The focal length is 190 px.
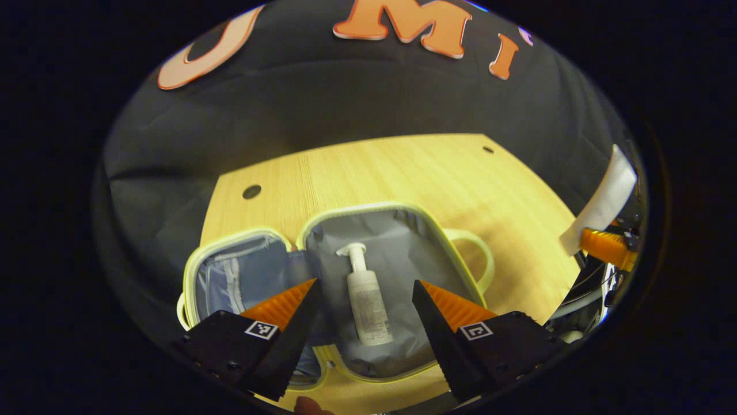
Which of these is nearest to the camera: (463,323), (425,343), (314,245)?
(463,323)

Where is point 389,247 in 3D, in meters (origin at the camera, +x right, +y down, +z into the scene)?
(0.040, 0.077, 0.336)

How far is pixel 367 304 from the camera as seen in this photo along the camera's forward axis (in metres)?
0.229

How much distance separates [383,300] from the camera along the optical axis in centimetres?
26.9

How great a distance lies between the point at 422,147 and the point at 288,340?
0.659 meters

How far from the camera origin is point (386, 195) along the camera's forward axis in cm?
42.5

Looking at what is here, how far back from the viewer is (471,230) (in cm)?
36.5

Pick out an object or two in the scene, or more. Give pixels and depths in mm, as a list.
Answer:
- white pump bottle [365,300]: 232 mm
- small yellow-trimmed suitcase [460,271]: 235 mm

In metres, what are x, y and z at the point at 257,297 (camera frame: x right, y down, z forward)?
(-0.173, 0.153, 0.220)

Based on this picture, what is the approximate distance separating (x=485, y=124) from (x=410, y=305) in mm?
845

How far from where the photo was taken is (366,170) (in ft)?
1.567

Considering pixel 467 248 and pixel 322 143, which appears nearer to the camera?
pixel 467 248

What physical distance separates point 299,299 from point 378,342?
0.163 metres

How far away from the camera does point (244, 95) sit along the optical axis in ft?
0.902

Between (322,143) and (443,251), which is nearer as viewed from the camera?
(443,251)

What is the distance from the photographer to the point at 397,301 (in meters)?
0.270

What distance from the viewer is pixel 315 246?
311mm

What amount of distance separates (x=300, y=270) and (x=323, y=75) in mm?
460
